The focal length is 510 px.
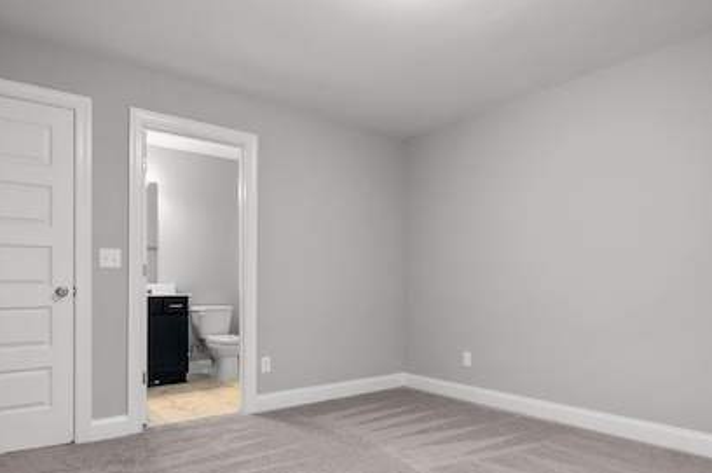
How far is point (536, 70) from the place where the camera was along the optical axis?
3.56 metres

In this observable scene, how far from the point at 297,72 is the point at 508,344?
259cm

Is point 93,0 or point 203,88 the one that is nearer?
point 93,0

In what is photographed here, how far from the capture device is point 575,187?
362 centimetres

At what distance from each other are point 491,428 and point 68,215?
3.07 meters

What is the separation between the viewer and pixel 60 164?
3319 mm

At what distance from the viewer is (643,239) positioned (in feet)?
10.5

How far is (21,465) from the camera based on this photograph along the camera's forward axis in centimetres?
280

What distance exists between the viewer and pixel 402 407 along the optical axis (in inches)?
158

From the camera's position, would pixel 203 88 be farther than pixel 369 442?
Yes

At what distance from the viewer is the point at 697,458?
272 cm

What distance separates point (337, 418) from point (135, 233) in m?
1.92

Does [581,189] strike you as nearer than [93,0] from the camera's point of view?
No

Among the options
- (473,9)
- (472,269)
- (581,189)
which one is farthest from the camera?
(472,269)

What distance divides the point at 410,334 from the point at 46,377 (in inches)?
118

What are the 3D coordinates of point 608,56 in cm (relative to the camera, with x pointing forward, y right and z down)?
(330, 162, -114)

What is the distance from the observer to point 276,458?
2866mm

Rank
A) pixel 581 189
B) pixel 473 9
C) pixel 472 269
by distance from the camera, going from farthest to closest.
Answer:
pixel 472 269, pixel 581 189, pixel 473 9

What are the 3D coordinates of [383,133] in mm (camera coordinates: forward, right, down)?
(5031, 278, -971)

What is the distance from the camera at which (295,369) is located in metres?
4.24

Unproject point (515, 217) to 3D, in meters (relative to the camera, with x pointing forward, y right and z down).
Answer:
(4.03, 1.28, -0.14)

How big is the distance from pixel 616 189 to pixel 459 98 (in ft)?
4.61

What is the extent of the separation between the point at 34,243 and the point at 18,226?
4.9 inches
